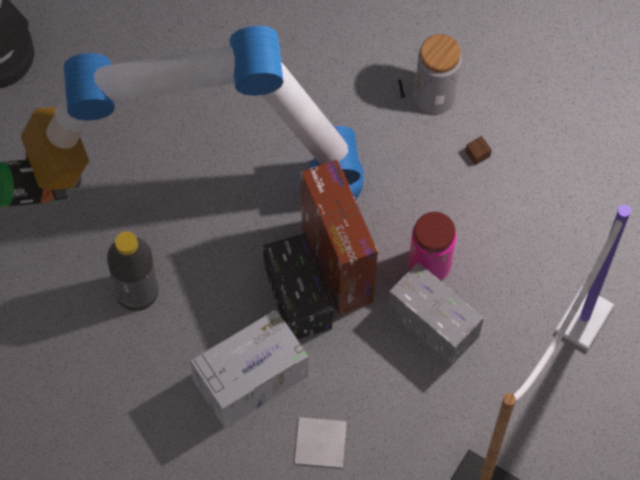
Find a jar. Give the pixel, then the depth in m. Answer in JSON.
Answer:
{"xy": [437, 74], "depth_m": 2.877}

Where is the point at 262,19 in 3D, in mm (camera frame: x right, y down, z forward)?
(-89, -341, 3059)

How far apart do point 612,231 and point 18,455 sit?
0.895 m

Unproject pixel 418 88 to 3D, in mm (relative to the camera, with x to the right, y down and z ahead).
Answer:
(147, -226, 2949)

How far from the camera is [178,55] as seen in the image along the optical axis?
2.590m

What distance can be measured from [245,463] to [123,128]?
557 mm

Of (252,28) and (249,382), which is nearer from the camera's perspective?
(252,28)

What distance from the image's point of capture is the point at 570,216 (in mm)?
2934

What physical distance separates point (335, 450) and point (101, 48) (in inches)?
28.89

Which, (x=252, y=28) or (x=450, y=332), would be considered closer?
(x=252, y=28)

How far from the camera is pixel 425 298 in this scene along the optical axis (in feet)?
9.172

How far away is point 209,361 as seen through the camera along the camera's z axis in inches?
108.23

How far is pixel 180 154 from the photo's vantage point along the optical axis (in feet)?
9.740

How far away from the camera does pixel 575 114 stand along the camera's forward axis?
2999 millimetres

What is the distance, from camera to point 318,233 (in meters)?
2.787

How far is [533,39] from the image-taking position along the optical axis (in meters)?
3.048

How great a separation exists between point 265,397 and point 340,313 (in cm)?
17.2

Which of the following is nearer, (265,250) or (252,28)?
(252,28)
